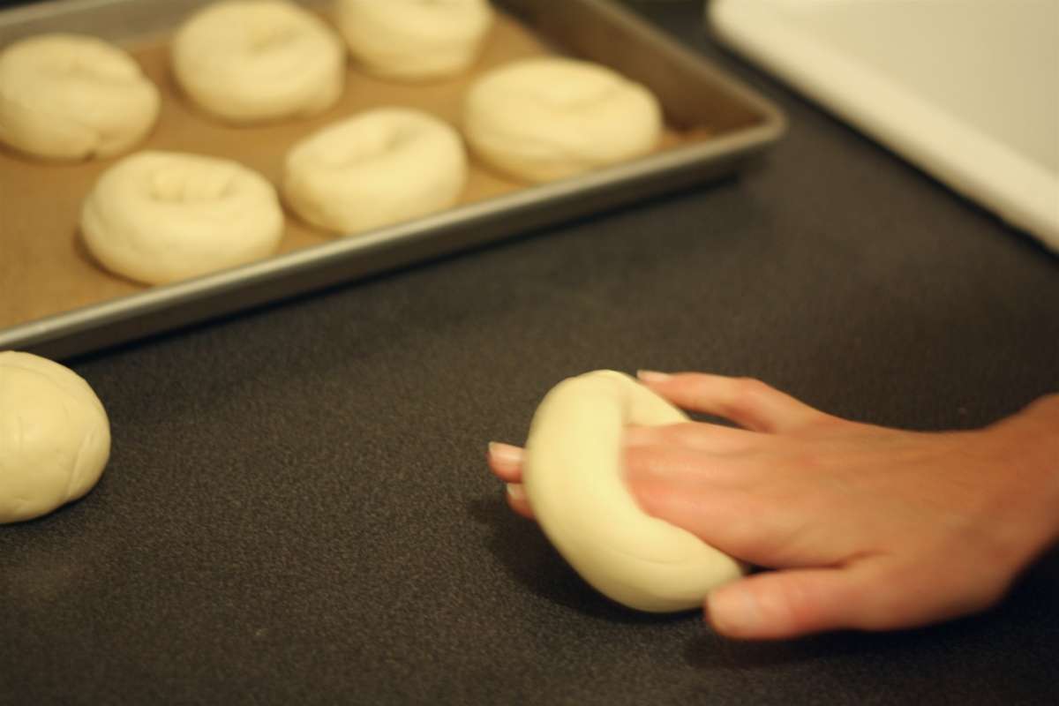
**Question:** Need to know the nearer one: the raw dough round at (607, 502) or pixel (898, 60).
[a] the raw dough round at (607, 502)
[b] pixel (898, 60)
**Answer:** a

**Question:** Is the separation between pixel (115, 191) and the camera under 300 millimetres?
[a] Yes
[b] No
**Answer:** b

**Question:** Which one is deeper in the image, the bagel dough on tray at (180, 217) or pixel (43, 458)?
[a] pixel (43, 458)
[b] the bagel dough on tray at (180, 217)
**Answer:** b

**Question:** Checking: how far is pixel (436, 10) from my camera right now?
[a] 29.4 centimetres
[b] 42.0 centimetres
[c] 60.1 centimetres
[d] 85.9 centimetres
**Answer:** d

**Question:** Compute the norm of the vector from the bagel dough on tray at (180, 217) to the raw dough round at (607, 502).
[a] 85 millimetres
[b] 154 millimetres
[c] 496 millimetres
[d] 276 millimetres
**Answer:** d

